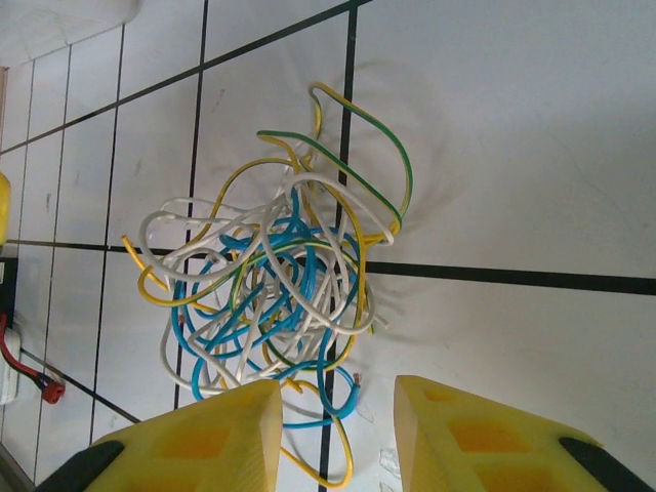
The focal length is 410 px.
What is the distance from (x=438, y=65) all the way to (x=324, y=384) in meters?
0.118

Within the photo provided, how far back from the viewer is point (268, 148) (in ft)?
0.587

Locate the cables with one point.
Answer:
(272, 271)

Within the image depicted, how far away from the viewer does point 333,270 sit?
0.145 metres

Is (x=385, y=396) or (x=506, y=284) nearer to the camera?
(x=506, y=284)

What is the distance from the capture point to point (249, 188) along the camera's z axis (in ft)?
0.606

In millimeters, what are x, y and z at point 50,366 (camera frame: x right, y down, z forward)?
(-225, 95, 326)

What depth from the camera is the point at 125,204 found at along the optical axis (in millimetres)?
261

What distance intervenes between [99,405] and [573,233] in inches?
11.44

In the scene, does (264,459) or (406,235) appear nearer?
(264,459)

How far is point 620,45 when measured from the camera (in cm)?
10.0

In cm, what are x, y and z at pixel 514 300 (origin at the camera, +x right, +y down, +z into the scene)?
(5.2, 1.4, 11.2)

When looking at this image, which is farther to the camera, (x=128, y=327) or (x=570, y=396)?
(x=128, y=327)

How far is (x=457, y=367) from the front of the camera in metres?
0.120

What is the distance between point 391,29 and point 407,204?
2.53 inches

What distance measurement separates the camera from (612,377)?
0.318 ft

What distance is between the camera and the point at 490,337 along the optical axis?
0.377 ft

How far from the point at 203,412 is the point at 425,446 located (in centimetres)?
4.0
